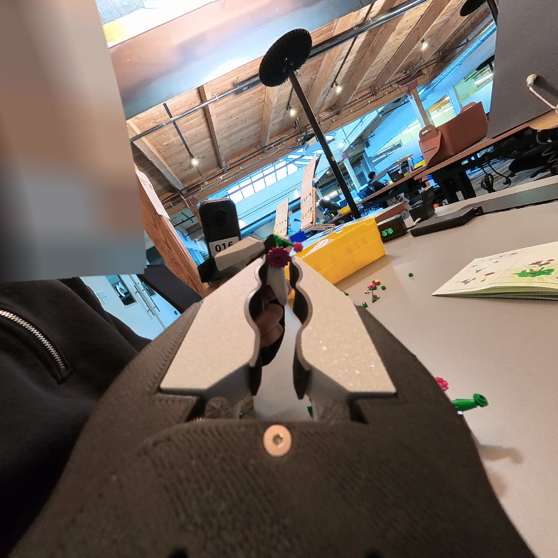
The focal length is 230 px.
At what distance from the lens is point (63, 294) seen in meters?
0.260

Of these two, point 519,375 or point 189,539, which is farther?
point 519,375

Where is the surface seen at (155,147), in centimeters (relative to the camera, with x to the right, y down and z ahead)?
(-226.7, -241.1, 429.2)

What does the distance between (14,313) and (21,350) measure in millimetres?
39

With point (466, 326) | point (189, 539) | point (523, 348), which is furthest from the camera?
point (466, 326)

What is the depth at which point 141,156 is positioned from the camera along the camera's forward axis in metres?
4.367

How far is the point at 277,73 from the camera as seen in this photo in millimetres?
1679

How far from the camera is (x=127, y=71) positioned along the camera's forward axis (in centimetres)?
194.4

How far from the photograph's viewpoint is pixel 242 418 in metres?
0.305

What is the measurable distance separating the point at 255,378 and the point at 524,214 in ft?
1.854

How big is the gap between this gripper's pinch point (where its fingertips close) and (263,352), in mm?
134

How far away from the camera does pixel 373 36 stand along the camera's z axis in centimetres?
457.5

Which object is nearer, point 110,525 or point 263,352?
point 110,525

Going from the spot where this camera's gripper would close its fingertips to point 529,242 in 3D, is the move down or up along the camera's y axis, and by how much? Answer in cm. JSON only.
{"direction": "up", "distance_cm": 3.6}

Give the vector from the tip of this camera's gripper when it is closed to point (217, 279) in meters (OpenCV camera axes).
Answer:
(-0.059, 0.015, 0.071)

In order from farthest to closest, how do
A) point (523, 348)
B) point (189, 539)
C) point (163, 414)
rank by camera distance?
point (523, 348) > point (163, 414) > point (189, 539)

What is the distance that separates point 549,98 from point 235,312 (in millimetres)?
521

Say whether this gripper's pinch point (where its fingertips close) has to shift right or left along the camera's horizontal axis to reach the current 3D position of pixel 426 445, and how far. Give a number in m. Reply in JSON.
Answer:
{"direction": "right", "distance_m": 0.033}

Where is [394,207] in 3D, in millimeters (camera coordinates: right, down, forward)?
(464, -286, 940)

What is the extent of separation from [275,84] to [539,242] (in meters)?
2.089

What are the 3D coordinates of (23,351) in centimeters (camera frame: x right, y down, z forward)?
(-20.9, 5.9, 19.1)

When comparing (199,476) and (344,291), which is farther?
(344,291)

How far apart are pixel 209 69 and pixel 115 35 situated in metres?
0.692

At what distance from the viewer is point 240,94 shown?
4.083m

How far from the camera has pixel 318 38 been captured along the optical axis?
12.470 feet

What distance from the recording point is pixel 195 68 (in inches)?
80.75
